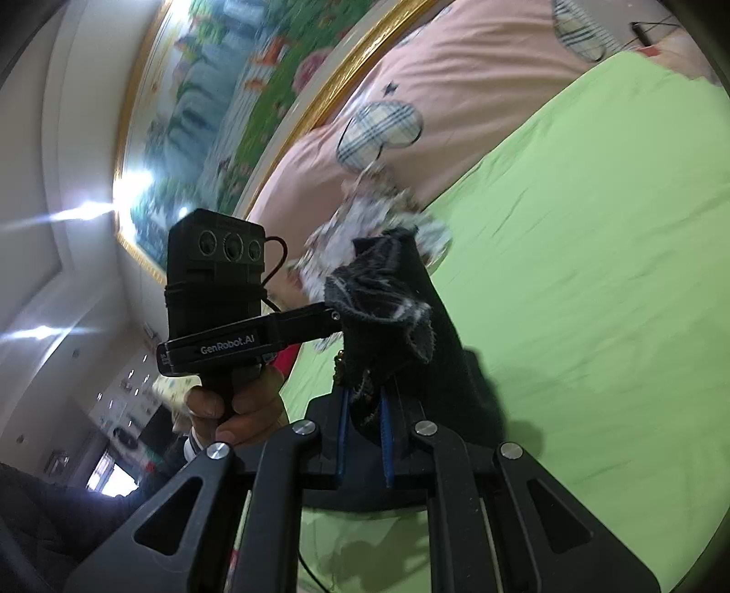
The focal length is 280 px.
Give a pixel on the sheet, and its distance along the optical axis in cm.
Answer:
[593,273], 18.5 cm

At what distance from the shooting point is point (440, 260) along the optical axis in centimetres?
49.2

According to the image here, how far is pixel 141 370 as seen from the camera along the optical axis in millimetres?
2467

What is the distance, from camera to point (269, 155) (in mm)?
857

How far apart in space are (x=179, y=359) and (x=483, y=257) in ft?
1.256

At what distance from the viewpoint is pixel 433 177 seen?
1.824 ft

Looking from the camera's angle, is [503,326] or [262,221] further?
[262,221]

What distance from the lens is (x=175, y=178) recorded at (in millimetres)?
1024

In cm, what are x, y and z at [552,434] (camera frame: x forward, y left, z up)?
(14.1, -12.9, -9.0)

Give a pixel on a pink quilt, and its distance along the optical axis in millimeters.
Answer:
[456, 77], 426 millimeters

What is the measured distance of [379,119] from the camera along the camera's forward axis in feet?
1.778

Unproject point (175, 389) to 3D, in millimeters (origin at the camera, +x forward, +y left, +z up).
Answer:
(711, 589, -280)

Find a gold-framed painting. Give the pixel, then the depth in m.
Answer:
(219, 127), 0.815 m

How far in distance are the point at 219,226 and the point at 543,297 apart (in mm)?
288

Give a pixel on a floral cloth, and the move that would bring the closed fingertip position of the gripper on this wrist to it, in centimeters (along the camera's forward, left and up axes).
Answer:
(374,224), offset (44.5, -2.6, 19.7)

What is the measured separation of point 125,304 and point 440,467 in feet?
10.573

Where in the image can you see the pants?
[383,310]

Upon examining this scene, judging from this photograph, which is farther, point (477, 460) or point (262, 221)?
point (262, 221)

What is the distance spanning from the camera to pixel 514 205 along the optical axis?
367mm

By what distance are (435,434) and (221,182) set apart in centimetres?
121.0

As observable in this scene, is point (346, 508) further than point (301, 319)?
Yes

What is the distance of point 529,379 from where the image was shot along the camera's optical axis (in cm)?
19.0
